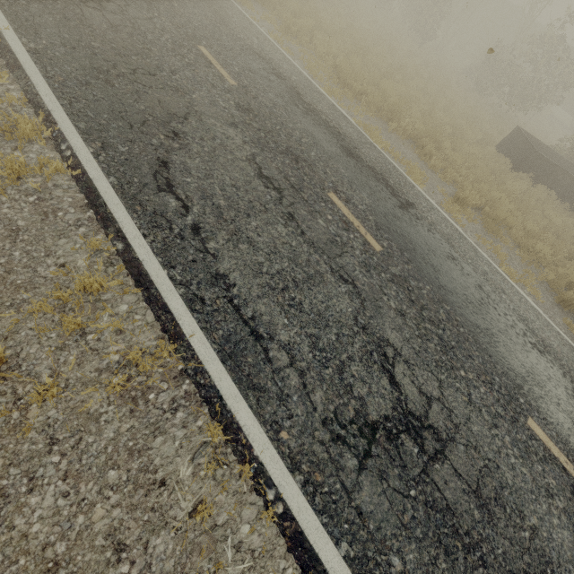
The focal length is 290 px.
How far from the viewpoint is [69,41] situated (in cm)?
502

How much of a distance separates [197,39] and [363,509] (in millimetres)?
9621

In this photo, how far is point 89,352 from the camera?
2.84m

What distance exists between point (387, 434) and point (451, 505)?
988 millimetres

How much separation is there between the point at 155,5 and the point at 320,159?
5750 mm

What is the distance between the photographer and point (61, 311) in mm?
2930

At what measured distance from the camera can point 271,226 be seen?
4488 mm

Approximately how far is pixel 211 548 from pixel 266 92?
8.24 metres

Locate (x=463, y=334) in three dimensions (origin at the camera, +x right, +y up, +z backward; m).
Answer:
(3.03, -0.81, -4.93)

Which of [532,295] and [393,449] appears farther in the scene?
[532,295]

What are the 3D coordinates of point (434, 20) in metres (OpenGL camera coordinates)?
(11.10, 20.08, -21.59)

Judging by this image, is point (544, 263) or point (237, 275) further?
point (544, 263)

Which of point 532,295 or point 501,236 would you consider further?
point 501,236

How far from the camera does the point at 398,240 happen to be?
573 cm

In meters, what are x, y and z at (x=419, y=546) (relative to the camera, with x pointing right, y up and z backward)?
(1.34, -2.62, -2.90)

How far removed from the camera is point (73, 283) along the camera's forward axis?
312 cm

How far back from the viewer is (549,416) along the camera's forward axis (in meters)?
4.68

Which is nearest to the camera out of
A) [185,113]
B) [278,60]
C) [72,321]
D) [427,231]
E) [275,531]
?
[275,531]

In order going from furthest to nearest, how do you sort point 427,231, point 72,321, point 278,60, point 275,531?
1. point 278,60
2. point 427,231
3. point 72,321
4. point 275,531

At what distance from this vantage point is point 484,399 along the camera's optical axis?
169 inches

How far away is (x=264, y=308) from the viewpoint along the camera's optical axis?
144 inches

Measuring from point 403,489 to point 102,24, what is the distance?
30.3 ft

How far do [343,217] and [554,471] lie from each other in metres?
4.95
